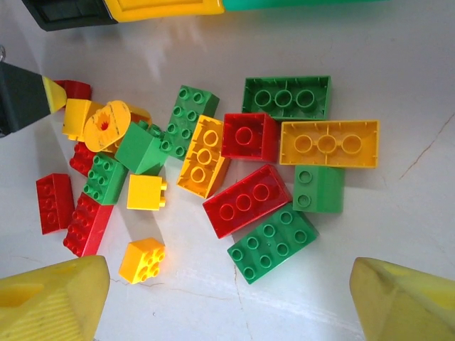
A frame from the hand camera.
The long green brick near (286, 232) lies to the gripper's right.
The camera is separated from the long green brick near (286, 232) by 20.1 cm.
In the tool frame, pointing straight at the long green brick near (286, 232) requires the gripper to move down.
